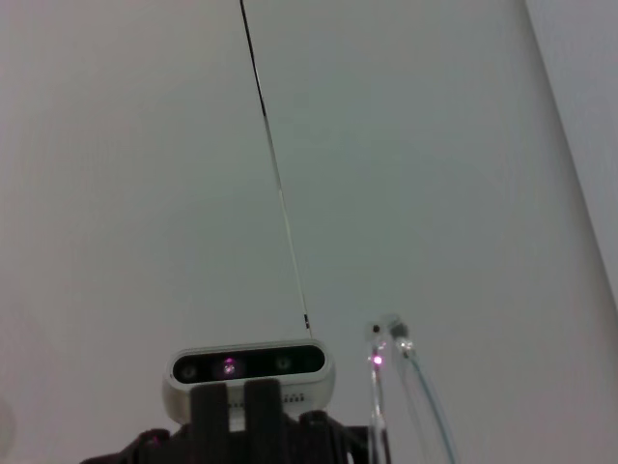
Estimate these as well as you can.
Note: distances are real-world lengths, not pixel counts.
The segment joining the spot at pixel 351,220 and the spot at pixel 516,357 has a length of 9 in.
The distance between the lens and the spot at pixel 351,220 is 26 in.
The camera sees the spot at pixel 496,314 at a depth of 26 in.
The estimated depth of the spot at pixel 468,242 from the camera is 26 in.
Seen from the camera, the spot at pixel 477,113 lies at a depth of 27 in.
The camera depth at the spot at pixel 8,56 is 26 in.
